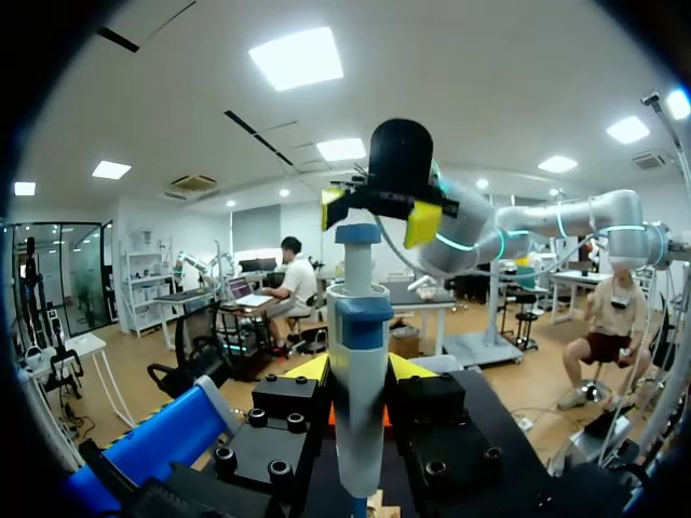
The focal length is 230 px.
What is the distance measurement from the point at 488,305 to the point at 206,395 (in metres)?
4.839

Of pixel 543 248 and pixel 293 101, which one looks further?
pixel 543 248

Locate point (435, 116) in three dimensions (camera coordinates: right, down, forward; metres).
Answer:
(0.881, -1.714, 2.027)

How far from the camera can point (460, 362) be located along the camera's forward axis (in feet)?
6.362

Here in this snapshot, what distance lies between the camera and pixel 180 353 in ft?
2.869

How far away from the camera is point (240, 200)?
454.4 centimetres

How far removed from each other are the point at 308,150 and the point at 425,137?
317.8cm

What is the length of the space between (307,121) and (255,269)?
4.275 meters

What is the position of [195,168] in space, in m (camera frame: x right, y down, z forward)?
(-2.413, -1.517, 2.577)

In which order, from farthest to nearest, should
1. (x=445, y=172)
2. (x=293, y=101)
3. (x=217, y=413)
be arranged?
1. (x=445, y=172)
2. (x=293, y=101)
3. (x=217, y=413)

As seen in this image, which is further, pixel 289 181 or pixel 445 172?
pixel 289 181

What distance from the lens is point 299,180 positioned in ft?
12.681

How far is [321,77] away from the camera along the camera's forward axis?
1.326 metres

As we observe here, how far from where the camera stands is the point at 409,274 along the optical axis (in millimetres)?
3825

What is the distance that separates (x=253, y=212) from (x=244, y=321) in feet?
12.639

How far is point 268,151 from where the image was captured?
2.677 metres

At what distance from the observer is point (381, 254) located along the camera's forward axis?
17.310ft

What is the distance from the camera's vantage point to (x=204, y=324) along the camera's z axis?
44.17 inches

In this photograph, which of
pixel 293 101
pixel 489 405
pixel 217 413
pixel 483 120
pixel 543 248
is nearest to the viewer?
pixel 217 413

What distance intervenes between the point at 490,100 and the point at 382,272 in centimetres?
420.8

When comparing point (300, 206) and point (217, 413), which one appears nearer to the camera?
point (217, 413)

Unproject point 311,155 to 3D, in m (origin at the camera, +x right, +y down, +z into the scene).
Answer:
(-0.671, -1.697, 3.078)

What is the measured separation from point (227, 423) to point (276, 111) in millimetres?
2459
